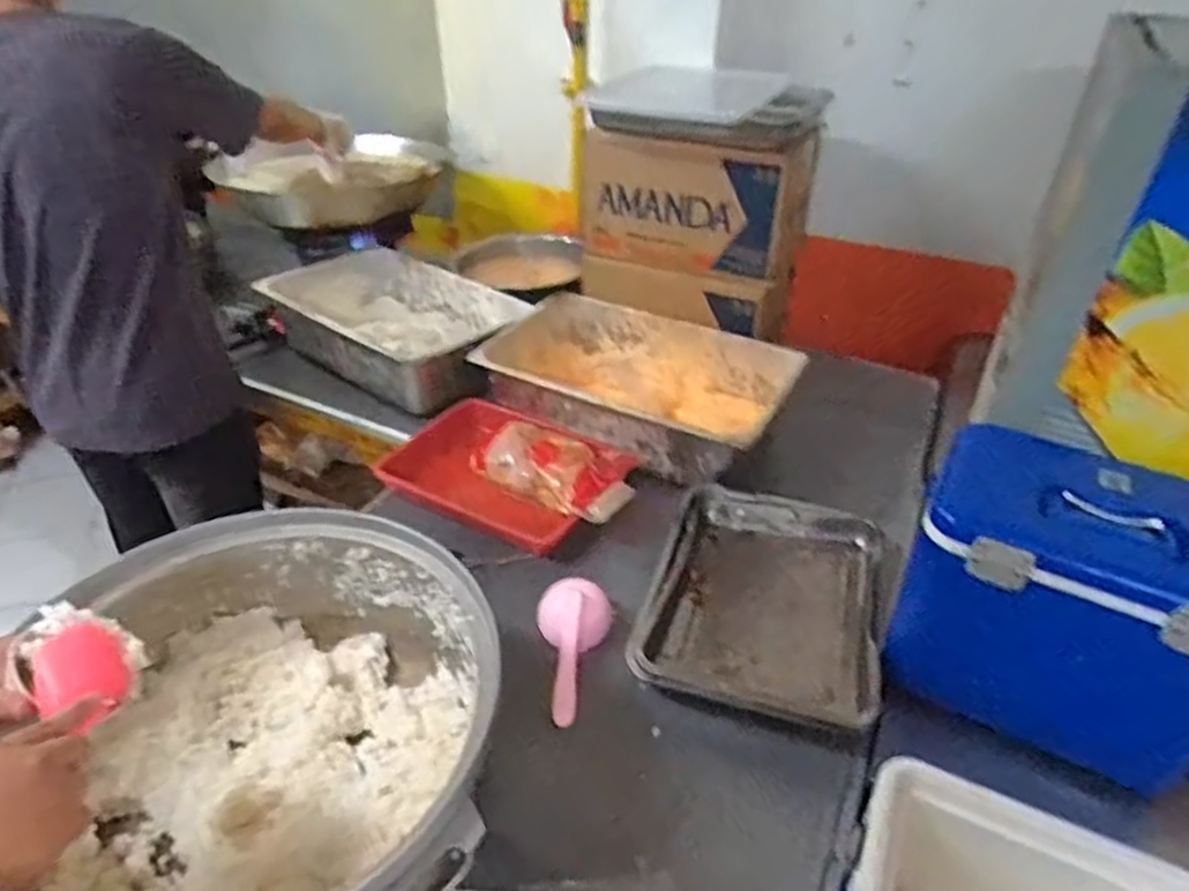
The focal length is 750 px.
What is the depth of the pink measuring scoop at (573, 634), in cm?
93.3
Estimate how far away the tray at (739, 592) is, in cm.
100.0
